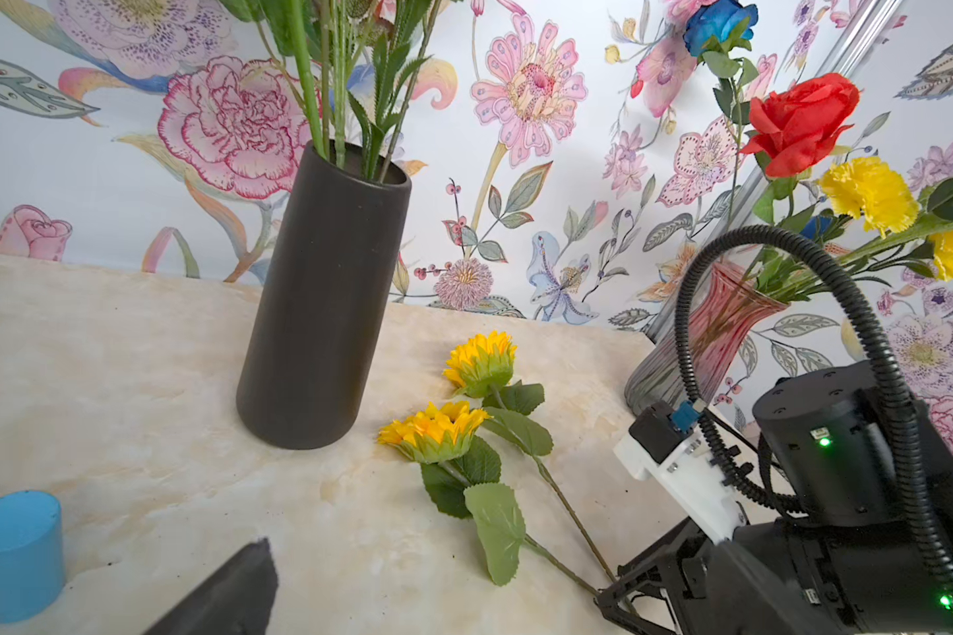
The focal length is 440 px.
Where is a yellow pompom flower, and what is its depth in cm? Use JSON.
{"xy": [434, 434], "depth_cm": 35.3}
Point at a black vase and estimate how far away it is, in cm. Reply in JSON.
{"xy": [329, 277], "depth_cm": 28.4}
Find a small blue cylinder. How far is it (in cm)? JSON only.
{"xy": [17, 527], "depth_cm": 20.0}
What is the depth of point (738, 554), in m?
0.088
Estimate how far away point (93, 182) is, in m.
0.401
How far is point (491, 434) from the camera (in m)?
0.461
